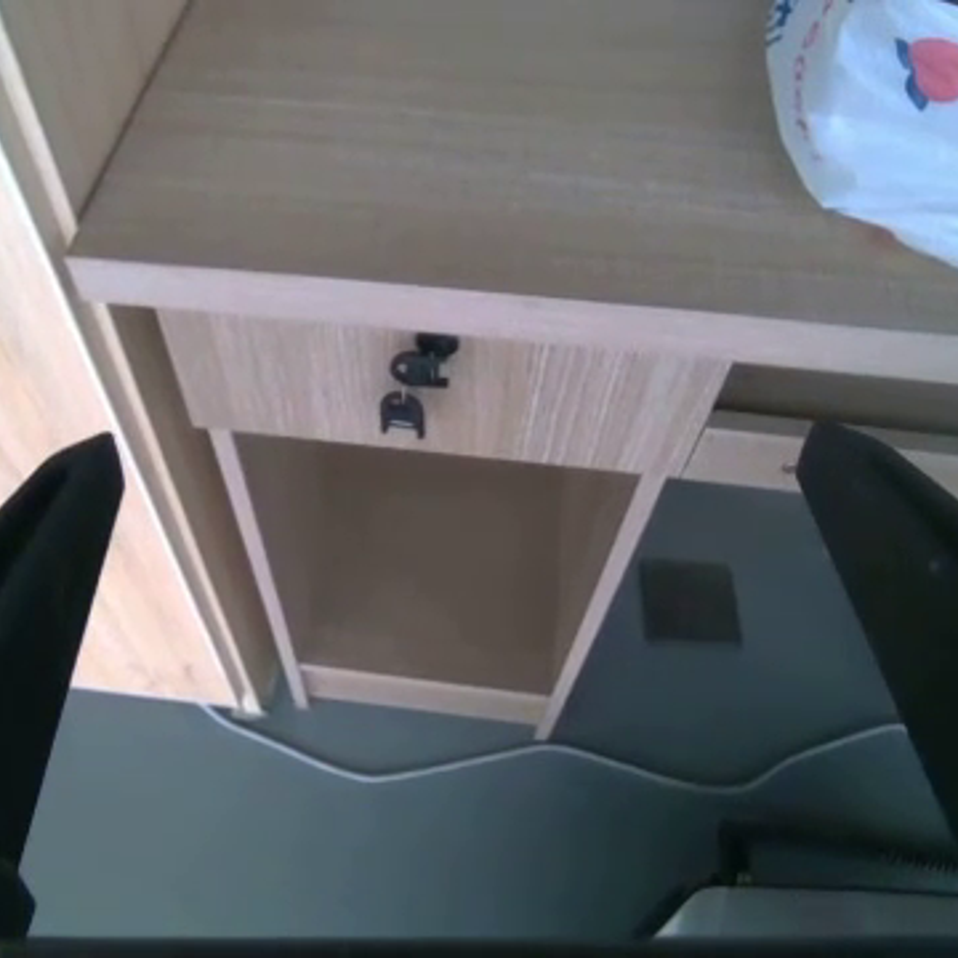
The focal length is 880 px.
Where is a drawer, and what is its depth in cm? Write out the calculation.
Position in the image: (544, 403)
Edge pixels: (177, 368), (672, 416)
Size in pixels = √((672 - 177)² + (416 - 368)²) = 497 px
Real size ≈ 27.5 cm
Depth = focal length × real size / size in pixels = 880 × 27.5 / 497 = 48.7 cm
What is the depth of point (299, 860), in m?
0.93
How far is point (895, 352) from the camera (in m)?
0.39
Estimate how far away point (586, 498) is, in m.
0.77
